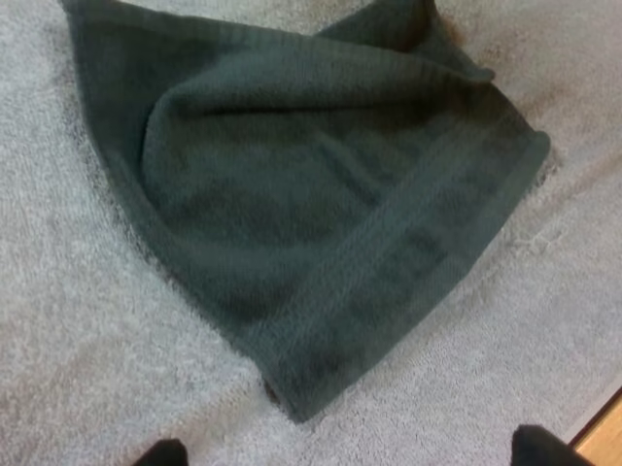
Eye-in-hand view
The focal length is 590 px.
distance camera the towel near column 311, row 215
=> ~0.364 m
Not the pixel distance, the real one: how far is the towel near column 311, row 215 from the spot at column 550, row 414?
=> ~0.199 m
The spot at column 29, row 330 — depth?
=> ~0.301 m
Does the gap between the lens and the spot at column 135, row 88 exceed 0.28 m?
=> Yes
how far is the spot at column 135, row 88 from the spot at column 402, row 284 in real life
=> ~0.200 m
Give me the depth of the spot at column 402, row 284.
=> ~0.366 m
The spot at column 29, row 330 to the spot at column 239, row 183, how far?
=> ~0.138 m
Is it the spot at column 146, row 297 or the spot at column 570, row 242 that's farther from the camera?
=> The spot at column 570, row 242
